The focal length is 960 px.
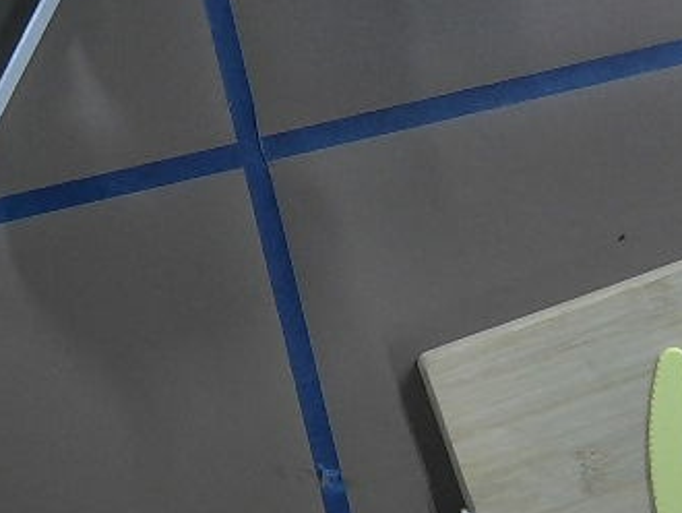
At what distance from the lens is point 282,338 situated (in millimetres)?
386

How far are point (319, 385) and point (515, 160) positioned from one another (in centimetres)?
12.1

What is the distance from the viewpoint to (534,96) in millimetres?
391

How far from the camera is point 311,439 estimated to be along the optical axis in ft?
1.26

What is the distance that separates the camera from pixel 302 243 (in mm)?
387

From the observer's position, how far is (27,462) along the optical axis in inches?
15.02

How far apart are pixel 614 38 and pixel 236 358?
7.87 inches

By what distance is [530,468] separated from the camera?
1.231ft

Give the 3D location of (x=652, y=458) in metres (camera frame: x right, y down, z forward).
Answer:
(0.123, 0.079, 0.375)

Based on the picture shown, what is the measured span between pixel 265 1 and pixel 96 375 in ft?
0.54

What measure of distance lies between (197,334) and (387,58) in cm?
13.4

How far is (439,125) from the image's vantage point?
39.0 centimetres

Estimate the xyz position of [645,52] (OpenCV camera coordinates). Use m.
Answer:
(0.123, -0.082, 0.392)

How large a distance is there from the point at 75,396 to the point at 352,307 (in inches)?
4.58

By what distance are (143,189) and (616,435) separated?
0.21 m

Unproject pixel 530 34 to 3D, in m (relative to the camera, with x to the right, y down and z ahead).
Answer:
(0.076, -0.089, 0.392)

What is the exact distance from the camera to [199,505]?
1.257 ft

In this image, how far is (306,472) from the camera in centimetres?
38.5
